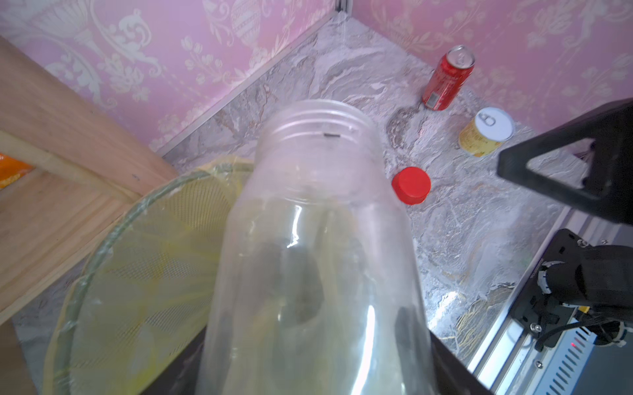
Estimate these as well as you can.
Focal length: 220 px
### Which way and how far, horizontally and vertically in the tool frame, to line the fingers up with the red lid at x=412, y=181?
The gripper should go 19.6cm right and 9.2cm down.

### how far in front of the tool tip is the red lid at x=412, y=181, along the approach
Approximately 34.4cm.

